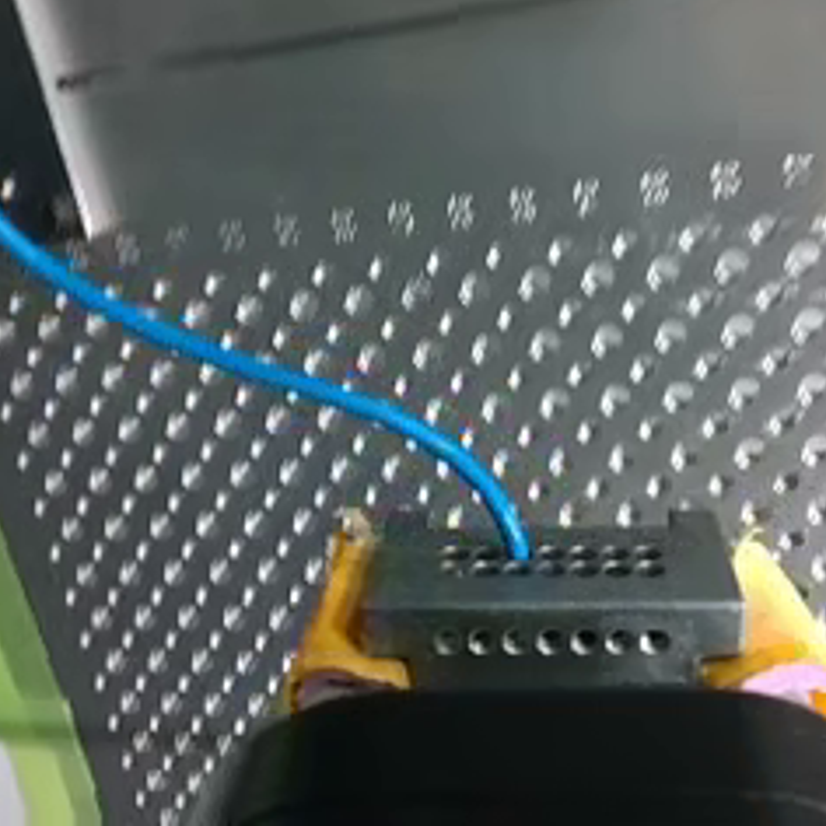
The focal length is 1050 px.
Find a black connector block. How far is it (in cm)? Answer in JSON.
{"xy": [558, 593], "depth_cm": 11.1}
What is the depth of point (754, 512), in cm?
33.5
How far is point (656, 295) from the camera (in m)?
0.315
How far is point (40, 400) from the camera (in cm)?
38.8
